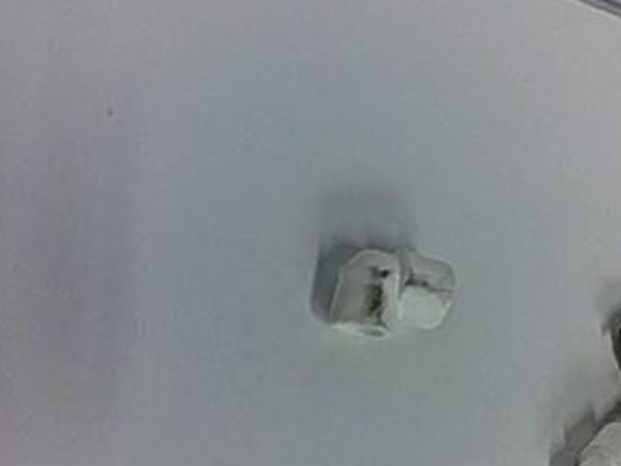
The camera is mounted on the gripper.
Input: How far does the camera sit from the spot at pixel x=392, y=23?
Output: The camera is separated from the spot at pixel x=392, y=23 by 41.3 centimetres.
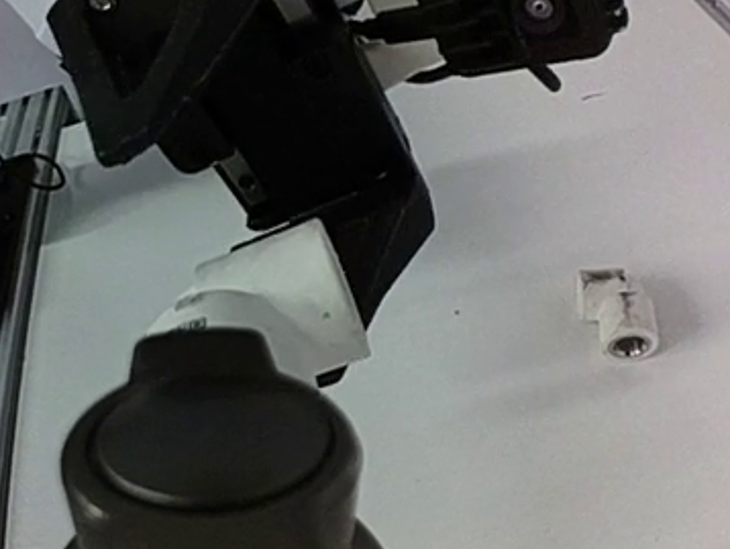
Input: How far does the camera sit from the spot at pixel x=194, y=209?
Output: The camera is separated from the spot at pixel x=194, y=209 by 58.1 centimetres.
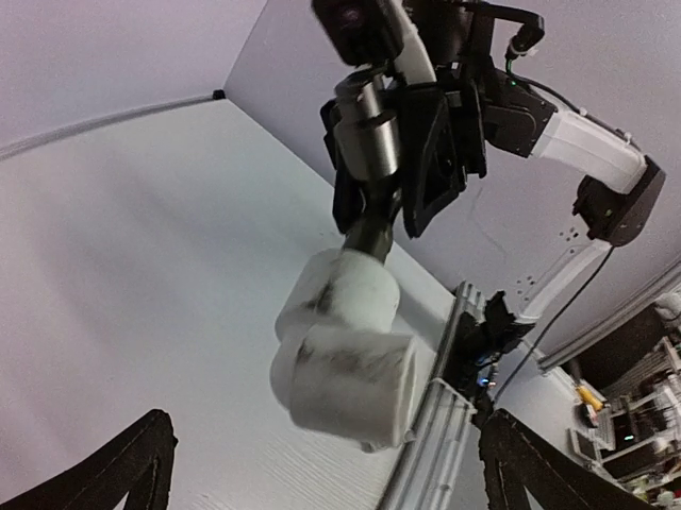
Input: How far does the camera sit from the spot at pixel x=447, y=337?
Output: The camera is separated from the spot at pixel x=447, y=337 by 64.6 centimetres.
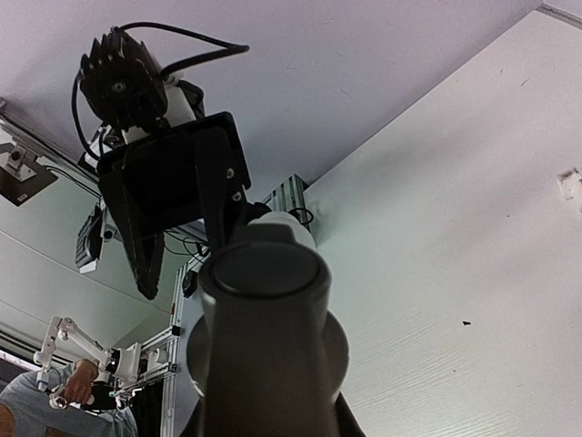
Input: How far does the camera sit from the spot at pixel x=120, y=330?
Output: The camera is separated from the spot at pixel x=120, y=330 by 202.3 centimetres.
